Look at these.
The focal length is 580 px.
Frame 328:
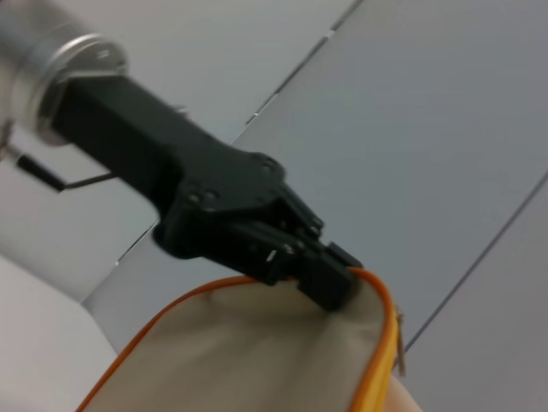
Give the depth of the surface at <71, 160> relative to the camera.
71.0 cm
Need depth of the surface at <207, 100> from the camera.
78.0 cm
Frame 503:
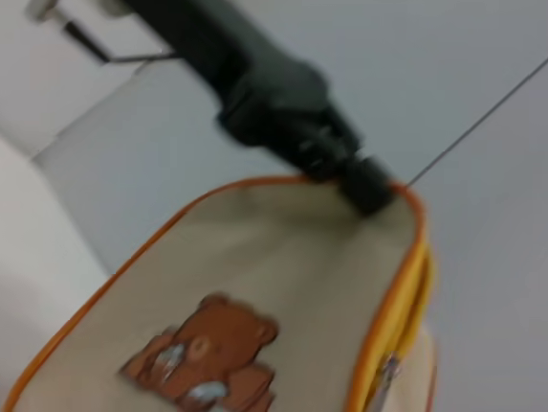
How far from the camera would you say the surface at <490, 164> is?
57.6 cm
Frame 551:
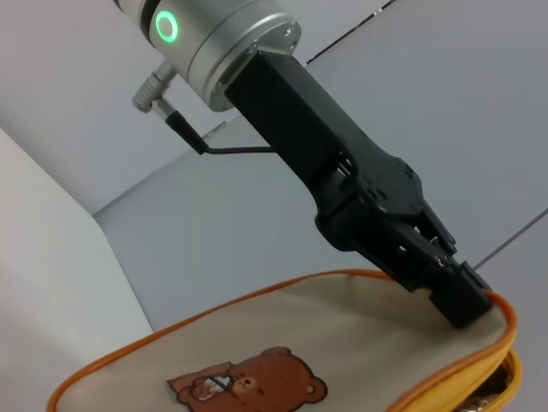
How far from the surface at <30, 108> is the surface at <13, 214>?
18.9 cm
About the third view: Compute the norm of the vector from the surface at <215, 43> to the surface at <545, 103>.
55.6 cm
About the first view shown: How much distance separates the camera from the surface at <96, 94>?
19.5 cm
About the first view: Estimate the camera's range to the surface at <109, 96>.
19.8 cm
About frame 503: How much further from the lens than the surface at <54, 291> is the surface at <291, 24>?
23.6 cm
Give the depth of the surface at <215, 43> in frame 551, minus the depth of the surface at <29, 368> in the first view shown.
-30.7 cm
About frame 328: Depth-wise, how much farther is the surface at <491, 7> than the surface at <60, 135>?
49.0 cm
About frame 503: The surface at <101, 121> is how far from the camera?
79.4 cm
